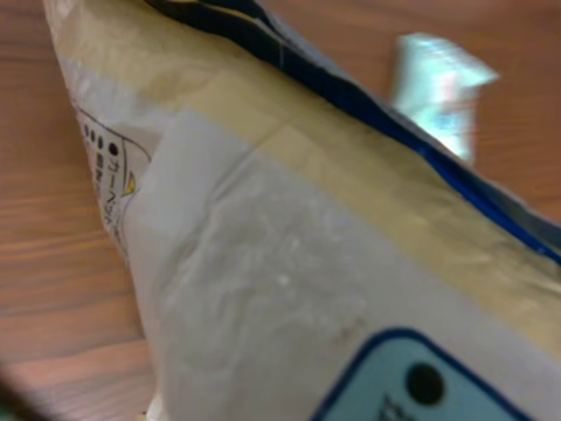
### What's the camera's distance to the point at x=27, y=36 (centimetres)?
approx. 22.8 centimetres

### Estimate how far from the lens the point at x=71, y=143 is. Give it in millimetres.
approx. 229 millimetres

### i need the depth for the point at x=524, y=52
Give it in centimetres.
approx. 44.9 centimetres

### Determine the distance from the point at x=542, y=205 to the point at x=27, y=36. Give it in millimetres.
approx. 487 millimetres

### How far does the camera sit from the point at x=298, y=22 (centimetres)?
approx. 31.7 centimetres

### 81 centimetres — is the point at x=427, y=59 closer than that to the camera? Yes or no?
yes

